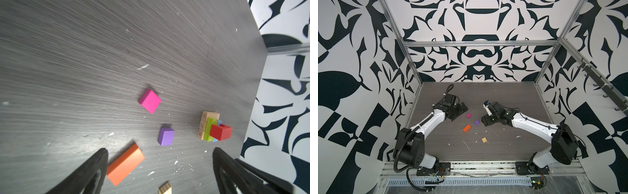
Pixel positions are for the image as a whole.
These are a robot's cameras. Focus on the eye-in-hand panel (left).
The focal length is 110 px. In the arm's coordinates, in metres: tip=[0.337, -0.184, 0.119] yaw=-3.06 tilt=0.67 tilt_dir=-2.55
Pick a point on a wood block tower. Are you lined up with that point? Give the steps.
Wood block tower: at (205, 125)
Going straight down, the gripper lands at: (121, 116)
Error right in the image ≈ 0.226 m
Error up in the image ≈ -0.066 m
Image right, in the arm's axes = (cos(yaw), sin(yaw)) = (cos(-3.06), sin(-3.06)) = (-0.997, -0.082)
Image up, in the arm's axes = (-sin(yaw), cos(yaw)) = (0.082, -0.997)
Move = error right * image right + error up * image up = 0.226 * (-0.997, -0.082) + (-0.066) * (0.082, -0.997) = (-0.231, 0.047) m
New position = tip + move = (0.337, -0.184) + (-0.231, 0.047) = (0.106, -0.137) m
Length of the move = sqrt((-0.231)^2 + 0.047^2) = 0.236 m
Lined up (within 0.02 m)? 0.236 >= 0.02, so no
